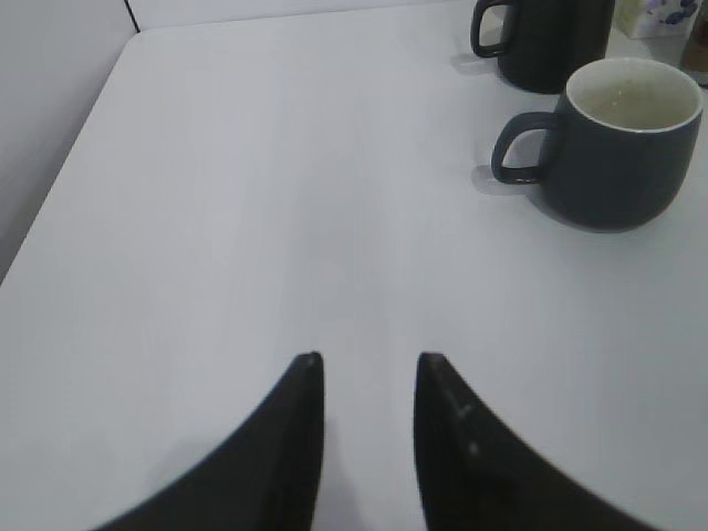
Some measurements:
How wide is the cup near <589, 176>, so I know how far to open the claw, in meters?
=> 0.09 meters.
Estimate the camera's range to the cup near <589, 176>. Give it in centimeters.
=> 34 centimeters.
